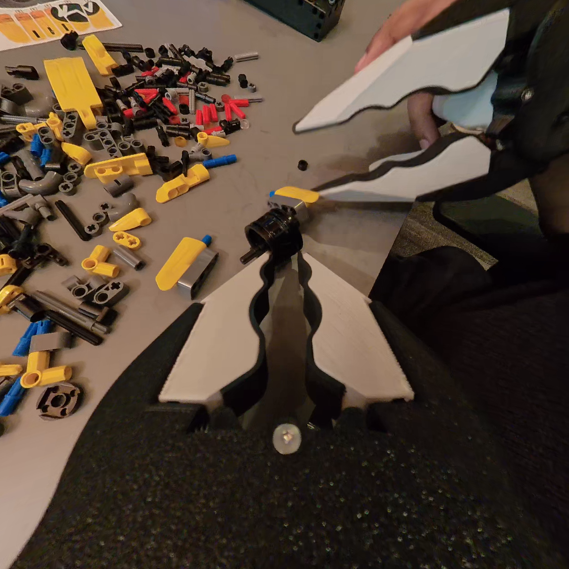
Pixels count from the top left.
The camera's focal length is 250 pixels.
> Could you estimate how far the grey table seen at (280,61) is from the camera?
Depth: 23.7 centimeters.
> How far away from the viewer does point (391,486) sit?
About 4.6 centimeters from the camera.
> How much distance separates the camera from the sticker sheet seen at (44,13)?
The depth is 20.9 centimeters.
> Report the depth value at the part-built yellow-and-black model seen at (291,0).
Roughly 23.9 centimeters.
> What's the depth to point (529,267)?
About 31.3 centimeters from the camera.
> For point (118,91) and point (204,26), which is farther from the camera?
Probably point (204,26).
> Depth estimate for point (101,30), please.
Its depth is about 21.3 centimeters.
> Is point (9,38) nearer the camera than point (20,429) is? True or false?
False.
